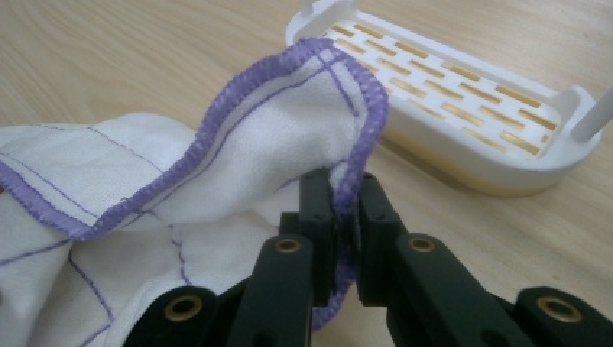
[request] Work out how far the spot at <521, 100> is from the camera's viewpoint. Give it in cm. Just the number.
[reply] 15.9
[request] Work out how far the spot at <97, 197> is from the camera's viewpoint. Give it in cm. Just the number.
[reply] 12.8
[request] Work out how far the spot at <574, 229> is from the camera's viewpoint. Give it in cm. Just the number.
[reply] 13.6
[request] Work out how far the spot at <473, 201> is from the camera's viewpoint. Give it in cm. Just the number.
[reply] 14.8
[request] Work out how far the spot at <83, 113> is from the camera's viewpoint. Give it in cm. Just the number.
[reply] 21.1
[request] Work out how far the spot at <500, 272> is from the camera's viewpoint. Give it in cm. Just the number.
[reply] 13.2
